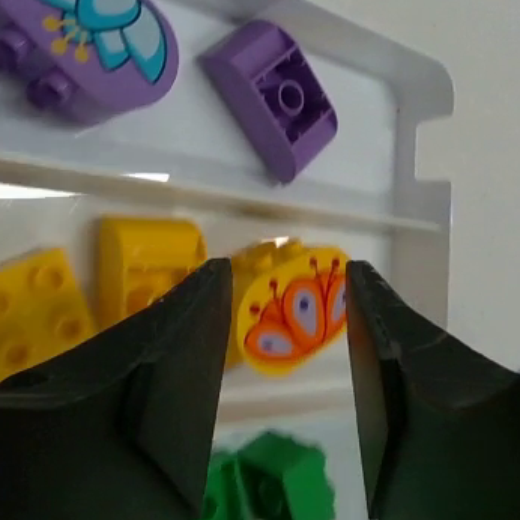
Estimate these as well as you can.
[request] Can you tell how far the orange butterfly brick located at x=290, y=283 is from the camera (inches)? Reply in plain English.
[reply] It's roughly 8.6 inches from the lens.
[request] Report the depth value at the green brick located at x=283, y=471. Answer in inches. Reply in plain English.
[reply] I'd say 8.4 inches.
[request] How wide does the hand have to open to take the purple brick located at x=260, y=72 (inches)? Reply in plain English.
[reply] It measures about 1.4 inches.
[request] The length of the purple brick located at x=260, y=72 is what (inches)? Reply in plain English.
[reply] close to 2.3 inches
